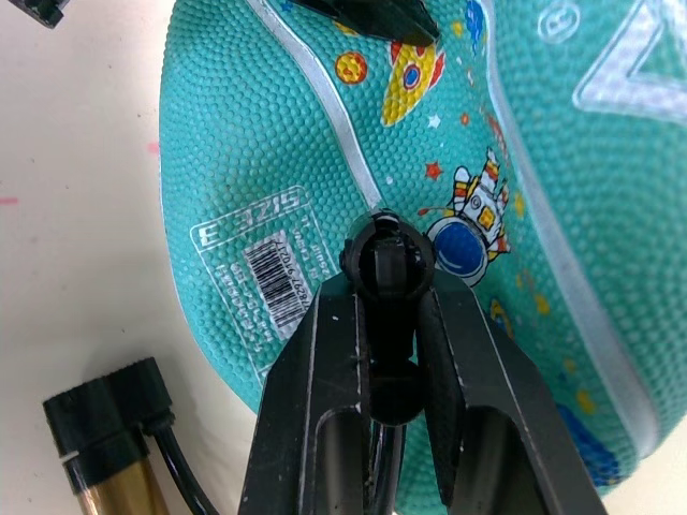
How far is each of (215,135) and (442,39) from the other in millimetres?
69

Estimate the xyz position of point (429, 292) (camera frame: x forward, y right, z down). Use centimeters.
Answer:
(8.3, 1.7, 0.7)

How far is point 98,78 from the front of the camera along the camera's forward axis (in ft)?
0.734

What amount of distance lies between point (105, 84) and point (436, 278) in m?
0.222

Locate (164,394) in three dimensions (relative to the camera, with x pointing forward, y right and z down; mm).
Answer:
(195, -83, 65)

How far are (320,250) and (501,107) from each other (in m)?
0.064

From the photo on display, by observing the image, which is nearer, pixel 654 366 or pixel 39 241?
pixel 654 366

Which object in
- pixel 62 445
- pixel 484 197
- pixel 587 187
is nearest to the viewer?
pixel 587 187

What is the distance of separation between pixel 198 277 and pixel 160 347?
105mm

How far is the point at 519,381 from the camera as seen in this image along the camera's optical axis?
62mm

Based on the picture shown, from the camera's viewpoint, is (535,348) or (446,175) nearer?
(535,348)

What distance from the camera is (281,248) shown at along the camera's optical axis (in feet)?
0.399

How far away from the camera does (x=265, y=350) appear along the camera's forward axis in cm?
12.0

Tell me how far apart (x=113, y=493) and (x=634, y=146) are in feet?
0.706

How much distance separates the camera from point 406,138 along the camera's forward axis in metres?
0.124

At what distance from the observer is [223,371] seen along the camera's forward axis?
0.121 metres

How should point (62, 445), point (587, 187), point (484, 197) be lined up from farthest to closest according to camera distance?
point (62, 445) > point (484, 197) > point (587, 187)

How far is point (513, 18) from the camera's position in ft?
0.241

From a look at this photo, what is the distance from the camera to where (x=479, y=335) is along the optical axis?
6.9cm

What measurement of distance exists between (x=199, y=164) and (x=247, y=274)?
0.034 meters

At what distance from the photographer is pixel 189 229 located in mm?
120

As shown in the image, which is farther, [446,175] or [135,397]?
[135,397]

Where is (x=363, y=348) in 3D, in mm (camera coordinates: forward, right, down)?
(68, 3, 15)
